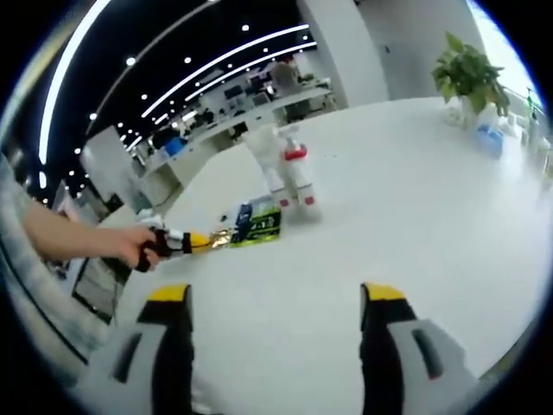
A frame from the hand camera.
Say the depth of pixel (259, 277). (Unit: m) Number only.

0.282

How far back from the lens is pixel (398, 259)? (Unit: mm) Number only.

206

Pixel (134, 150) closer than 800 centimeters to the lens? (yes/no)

Yes

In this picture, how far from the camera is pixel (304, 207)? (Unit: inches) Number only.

12.3

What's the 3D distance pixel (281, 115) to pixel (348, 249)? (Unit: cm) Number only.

276.2

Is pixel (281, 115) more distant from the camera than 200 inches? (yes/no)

No

